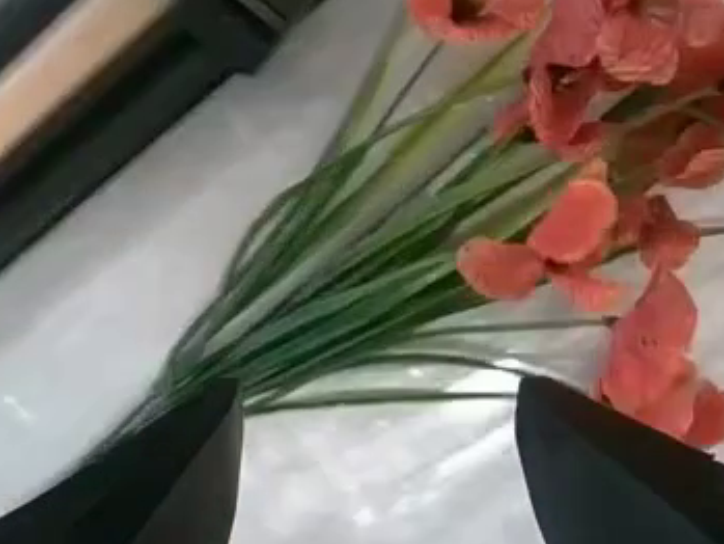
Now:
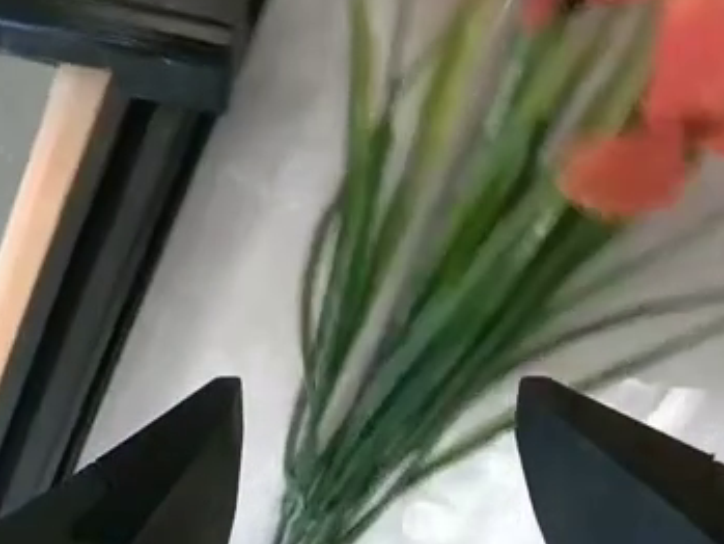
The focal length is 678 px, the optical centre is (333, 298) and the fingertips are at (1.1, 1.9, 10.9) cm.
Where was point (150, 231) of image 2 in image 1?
[144, 136]
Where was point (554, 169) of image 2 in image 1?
[463, 239]
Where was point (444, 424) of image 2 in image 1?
[305, 379]
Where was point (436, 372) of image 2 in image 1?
[313, 341]
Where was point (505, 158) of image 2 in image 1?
[432, 216]
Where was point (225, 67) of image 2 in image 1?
[268, 45]
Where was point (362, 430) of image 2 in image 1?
[243, 356]
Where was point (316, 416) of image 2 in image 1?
[212, 330]
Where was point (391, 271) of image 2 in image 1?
[316, 255]
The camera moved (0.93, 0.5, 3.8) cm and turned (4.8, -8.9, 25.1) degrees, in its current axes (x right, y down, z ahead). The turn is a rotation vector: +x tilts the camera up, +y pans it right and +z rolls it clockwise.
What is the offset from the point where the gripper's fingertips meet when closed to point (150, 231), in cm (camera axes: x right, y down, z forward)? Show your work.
Same point in image 1: (144, 136)
Lens distortion: small
Corrected for the turn = (144, 136) rotated by (-4.8, 8.9, -25.1) degrees = (216, 266)
Shift in x = 216 − 150 = 66 px
Pixels from centre = 216 − 333 = -117 px
Depth = (focal length × move right − pixels from centre × move ahead) / shift = (678 × 0.93 − (-117) × 3.8) / 66 = (630.54 − (-444.6)) / 66 = 1075.14 / 66 = 16.3 cm
Right of the camera = (x − centre x) × depth / focal length = (150 − 333) × 16.3 / 678 = -4.4 cm
Down from the camera = (y − centre y) × depth / focal length = (231 − 298) × 16.3 / 678 = -1.6 cm
Offset = (right, down, depth) − fingertips = (-4.4, -1.6, 16.3) − (1.1, 1.9, 10.9) = (-5.5, -3.5, 5.4) cm
Between the fingers? no
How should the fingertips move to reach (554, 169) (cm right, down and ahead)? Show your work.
Same point in image 1: (463, 239)
Lens distortion: small
Corrected for the turn = (463, 239) rotated by (-4.8, 8.9, -25.1) degrees = (545, 219)
Shift in y = 219 − 169 = 50 px
Pixels from centre = 219 − 298 = -79 px
Depth = (focal length × move down − pixels from centre × move ahead) / shift = (678 × 0.5 − (-79) × 3.8) / 50 = (339 − (-300.2)) / 50 = 639.2 / 50 = 12.8 cm
Right of the camera = (x − centre x) × depth / focal length = (554 − 333) × 12.8 / 678 = 4.2 cm
Down from the camera = (y − centre y) × depth / focal length = (169 − 298) × 12.8 / 678 = -2.4 cm
Offset = (right, down, depth) − fingertips = (4.2, -2.4, 12.8) − (1.1, 1.9, 10.9) = (3.1, -4.3, 1.9) cm
Between the fingers? no
